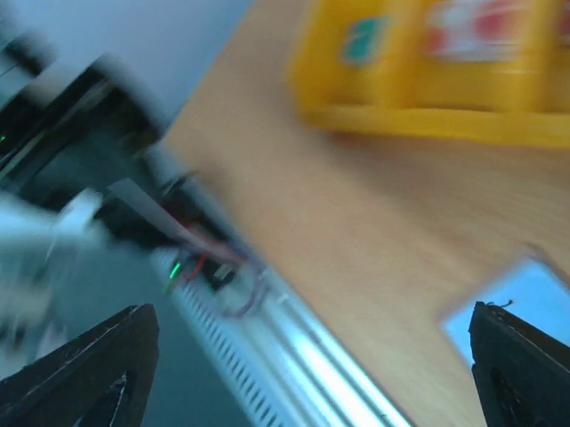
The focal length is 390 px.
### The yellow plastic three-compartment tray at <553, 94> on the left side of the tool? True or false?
False

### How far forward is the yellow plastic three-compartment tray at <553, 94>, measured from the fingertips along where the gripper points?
274 mm

